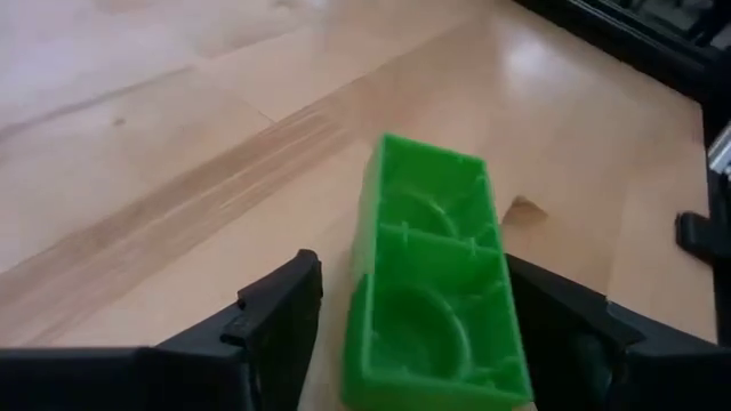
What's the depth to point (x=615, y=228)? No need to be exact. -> 159 millimetres
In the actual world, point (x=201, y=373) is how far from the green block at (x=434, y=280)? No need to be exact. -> 59 millimetres
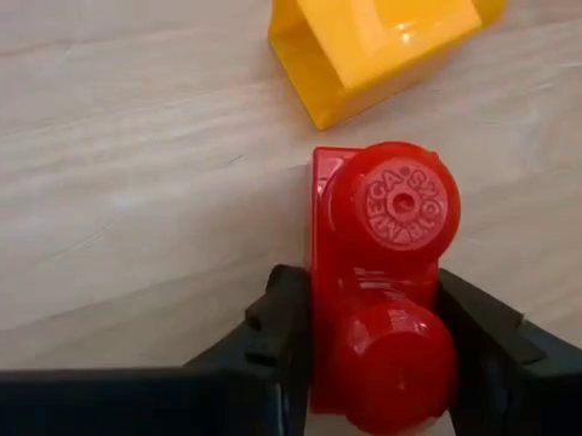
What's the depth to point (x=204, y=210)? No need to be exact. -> 103 millimetres
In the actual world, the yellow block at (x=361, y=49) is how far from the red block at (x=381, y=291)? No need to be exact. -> 50 millimetres
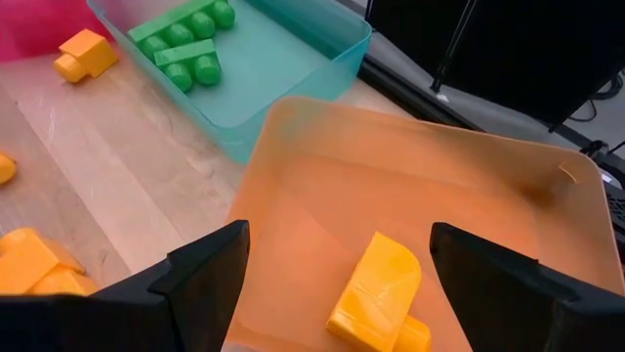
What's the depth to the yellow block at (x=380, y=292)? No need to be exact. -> 185 millimetres
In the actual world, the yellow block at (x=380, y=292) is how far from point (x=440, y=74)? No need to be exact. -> 1460 millimetres
